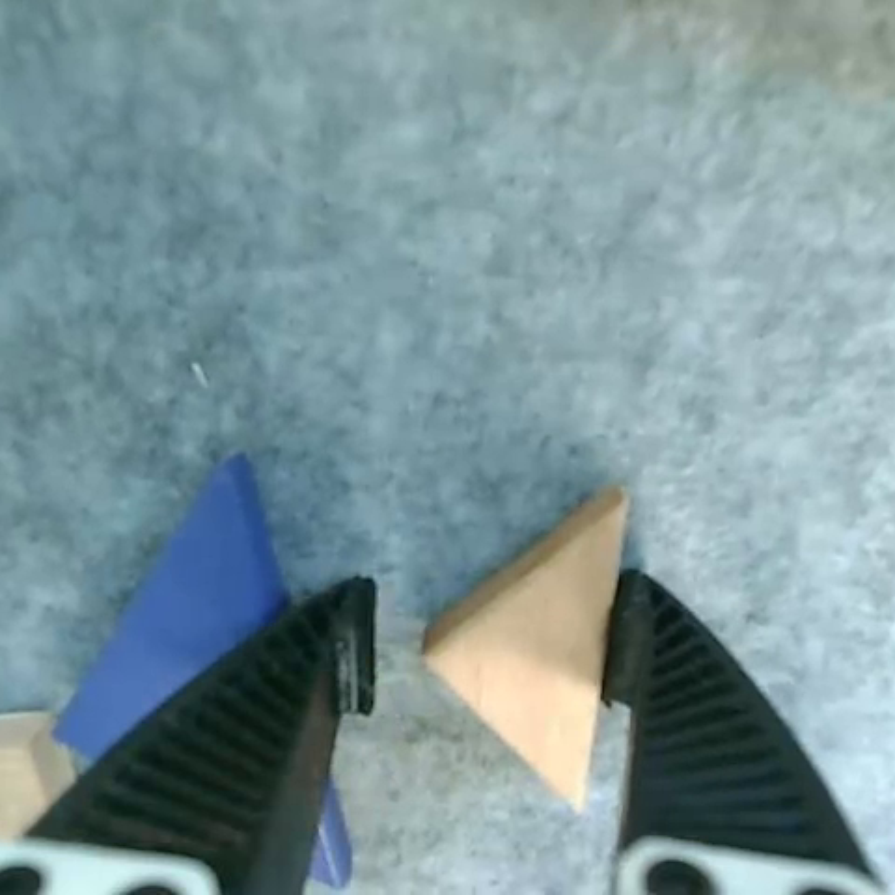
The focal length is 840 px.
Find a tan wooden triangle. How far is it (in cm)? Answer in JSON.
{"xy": [532, 636], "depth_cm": 11.3}
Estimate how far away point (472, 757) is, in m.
0.128
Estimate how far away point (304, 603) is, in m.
0.111
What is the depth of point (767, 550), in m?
0.117
